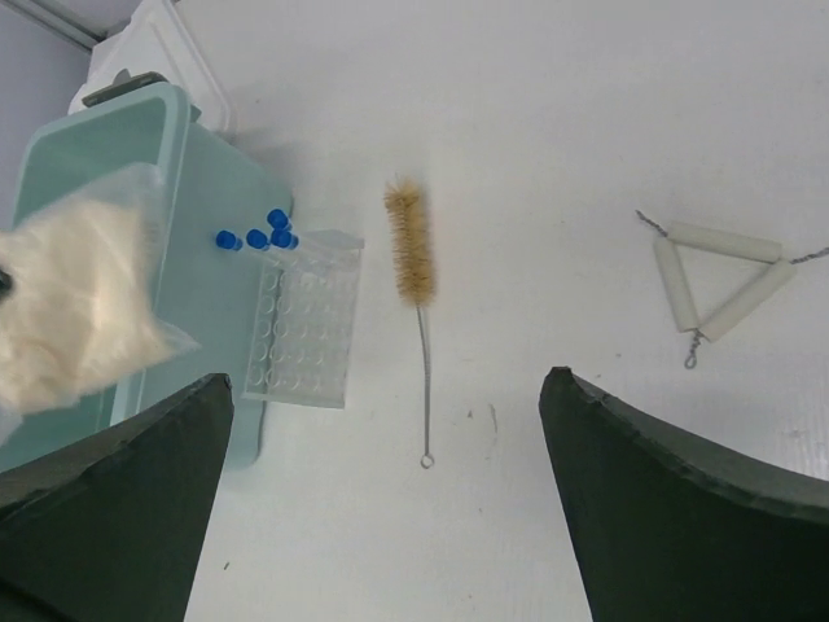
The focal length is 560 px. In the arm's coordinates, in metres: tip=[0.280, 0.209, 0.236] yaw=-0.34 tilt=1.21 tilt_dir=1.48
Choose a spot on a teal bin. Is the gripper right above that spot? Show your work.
Teal bin: at (140, 128)
Going straight down, the gripper lands at: (592, 425)
Gap right in the picture ≈ -0.288 m
Gap up in the picture ≈ 0.230 m
Picture right, in the arm's axes = (cos(yaw), sin(yaw)) = (cos(-0.34), sin(-0.34)) = (0.943, -0.333)
Picture up, in the arm's axes = (-sin(yaw), cos(yaw)) = (0.333, 0.943)
Move = gap right × picture right + gap up × picture up = -0.288 × (0.943, -0.333) + 0.230 × (0.333, 0.943) = (-0.195, 0.313) m
New position = tip + move = (0.280, 0.209) + (-0.195, 0.313) = (0.085, 0.522) m
Distance to move = √((-0.195)² + 0.313²) = 0.369 m
Lined up (within 0.02 m)? 0.369 ≥ 0.02, so no
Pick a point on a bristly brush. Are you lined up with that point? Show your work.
Bristly brush: at (403, 200)
Going straight down, the gripper lands at: (592, 425)
Gap right in the picture ≈ -0.116 m
Gap up in the picture ≈ 0.167 m
Picture right, in the arm's axes = (cos(yaw), sin(yaw)) = (cos(-0.34), sin(-0.34)) = (0.943, -0.333)
Picture up, in the arm's axes = (-sin(yaw), cos(yaw)) = (0.333, 0.943)
Move = gap right × picture right + gap up × picture up = -0.116 × (0.943, -0.333) + 0.167 × (0.333, 0.943) = (-0.054, 0.196) m
New position = tip + move = (0.280, 0.209) + (-0.054, 0.196) = (0.226, 0.405) m
Distance to move = √((-0.054)² + 0.196²) = 0.203 m
Lined up (within 0.02 m)? 0.203 ≥ 0.02, so no
